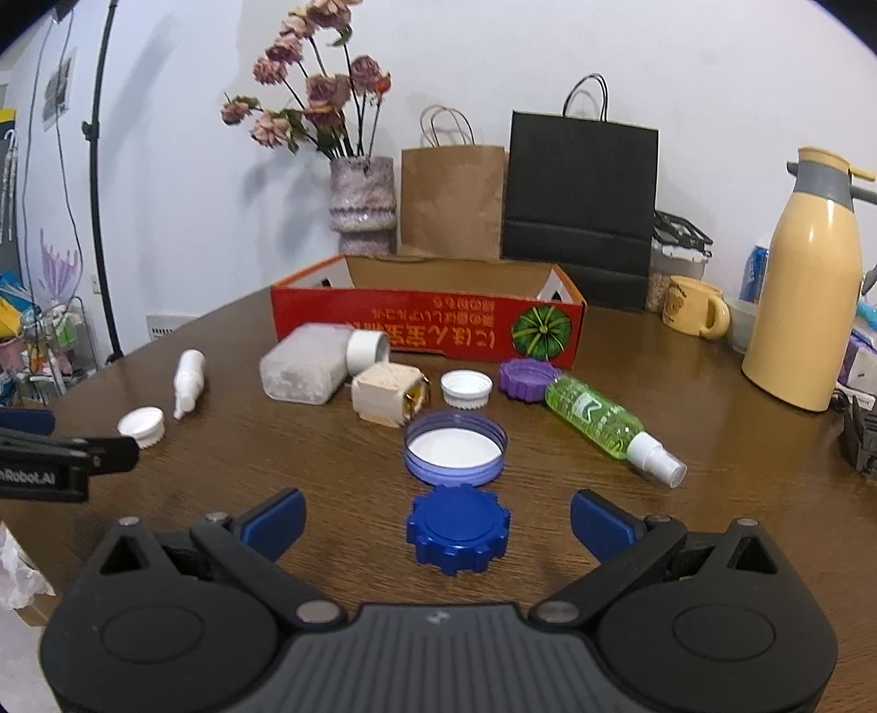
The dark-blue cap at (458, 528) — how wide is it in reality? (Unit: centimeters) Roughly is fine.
About 5 centimeters.

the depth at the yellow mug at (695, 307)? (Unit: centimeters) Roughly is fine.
Maybe 53 centimeters.

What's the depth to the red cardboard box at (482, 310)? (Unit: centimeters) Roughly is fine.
Estimated at 39 centimeters.

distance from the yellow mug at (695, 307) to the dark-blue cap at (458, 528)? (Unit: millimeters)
It comes to 553 millimeters.

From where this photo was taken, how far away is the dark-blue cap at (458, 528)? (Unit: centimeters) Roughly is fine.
About 19 centimeters.

